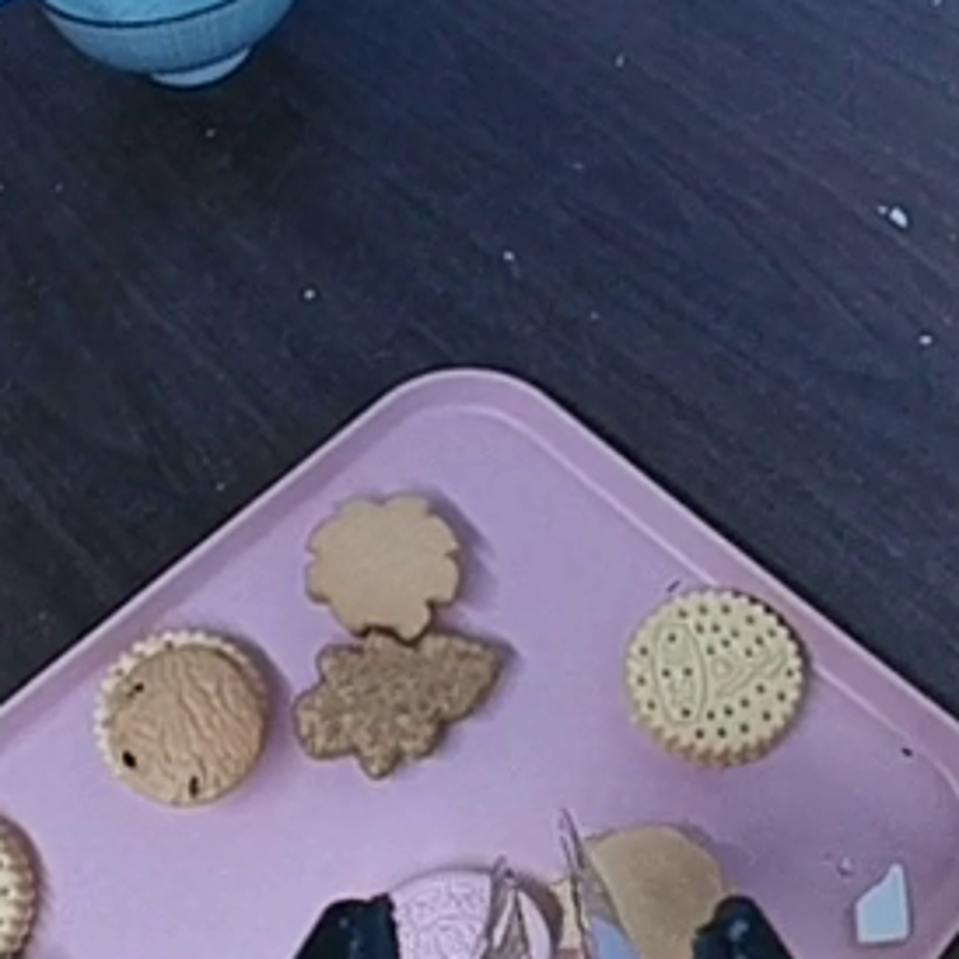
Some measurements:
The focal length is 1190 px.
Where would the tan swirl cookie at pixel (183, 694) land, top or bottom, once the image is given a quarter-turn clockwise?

top

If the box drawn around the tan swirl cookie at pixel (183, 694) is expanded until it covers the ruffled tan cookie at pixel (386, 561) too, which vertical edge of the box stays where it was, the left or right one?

left

